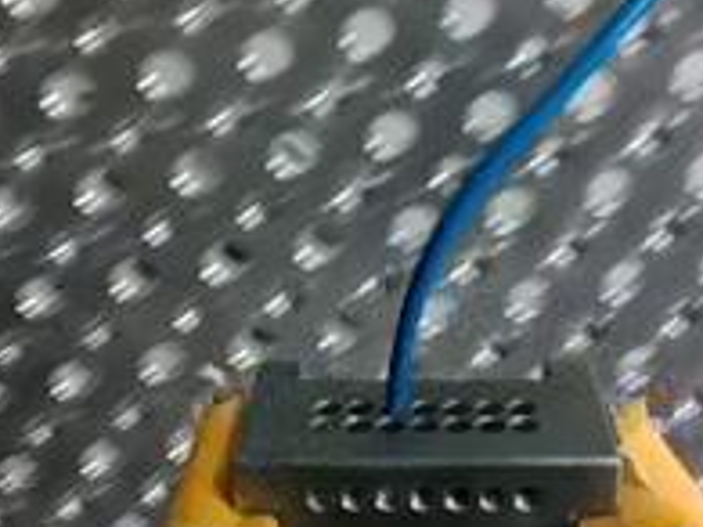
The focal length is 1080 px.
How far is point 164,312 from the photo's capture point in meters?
0.233

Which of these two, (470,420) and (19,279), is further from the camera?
(19,279)

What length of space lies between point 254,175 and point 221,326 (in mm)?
35

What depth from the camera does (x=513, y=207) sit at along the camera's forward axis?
0.218 meters

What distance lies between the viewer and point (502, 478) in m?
0.111

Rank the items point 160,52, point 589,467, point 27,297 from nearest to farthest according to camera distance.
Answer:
point 589,467 < point 160,52 < point 27,297

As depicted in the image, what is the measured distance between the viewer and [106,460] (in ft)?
0.809

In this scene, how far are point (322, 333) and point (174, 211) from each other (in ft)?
0.131

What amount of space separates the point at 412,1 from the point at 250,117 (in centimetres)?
3.9

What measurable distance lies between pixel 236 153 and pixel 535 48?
0.205 ft

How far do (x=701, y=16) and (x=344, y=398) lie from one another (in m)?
0.120

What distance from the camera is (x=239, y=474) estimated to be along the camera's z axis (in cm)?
11.3

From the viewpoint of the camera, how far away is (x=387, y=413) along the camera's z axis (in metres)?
0.119

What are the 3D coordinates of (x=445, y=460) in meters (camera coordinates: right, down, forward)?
(0.010, 0.020, 0.111)

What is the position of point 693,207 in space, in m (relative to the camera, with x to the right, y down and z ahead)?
(0.069, -0.011, 0.215)

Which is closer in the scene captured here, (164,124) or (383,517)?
(383,517)

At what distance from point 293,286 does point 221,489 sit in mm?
113

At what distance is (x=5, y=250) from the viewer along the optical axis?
231 millimetres

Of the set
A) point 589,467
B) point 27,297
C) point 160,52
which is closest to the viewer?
point 589,467

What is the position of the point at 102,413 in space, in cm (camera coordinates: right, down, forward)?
(-5.5, 3.3, 24.2)

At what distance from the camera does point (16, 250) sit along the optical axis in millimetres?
230

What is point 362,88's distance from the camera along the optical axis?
21.2cm
